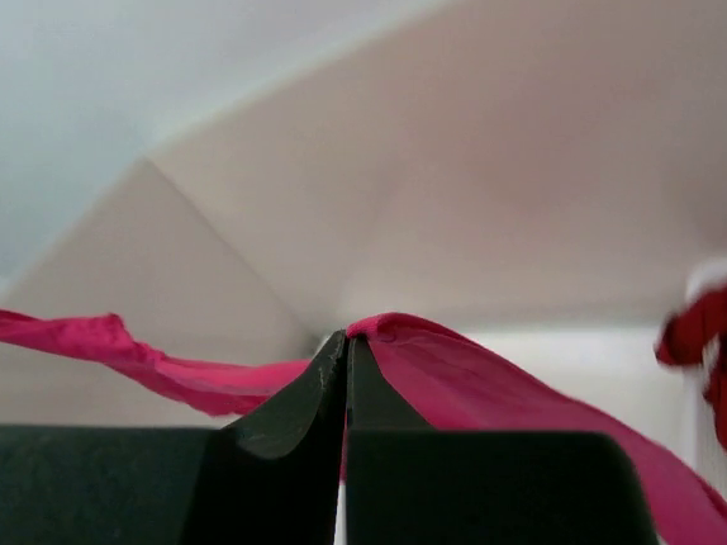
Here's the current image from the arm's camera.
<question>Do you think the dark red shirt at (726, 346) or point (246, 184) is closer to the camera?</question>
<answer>Closer: the dark red shirt at (726, 346)</answer>
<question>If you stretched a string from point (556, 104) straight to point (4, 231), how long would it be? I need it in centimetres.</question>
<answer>Estimated: 160.6 cm.</answer>
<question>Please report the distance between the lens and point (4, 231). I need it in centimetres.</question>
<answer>I'd say 149.4 cm.</answer>
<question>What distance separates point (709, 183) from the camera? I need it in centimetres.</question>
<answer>Depth: 55.4 cm.</answer>
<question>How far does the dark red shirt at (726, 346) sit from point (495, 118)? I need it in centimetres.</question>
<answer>About 36.2 cm.</answer>
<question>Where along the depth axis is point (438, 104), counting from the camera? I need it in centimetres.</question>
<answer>Around 60.6 cm.</answer>
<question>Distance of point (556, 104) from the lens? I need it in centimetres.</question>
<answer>55.1 cm or so.</answer>
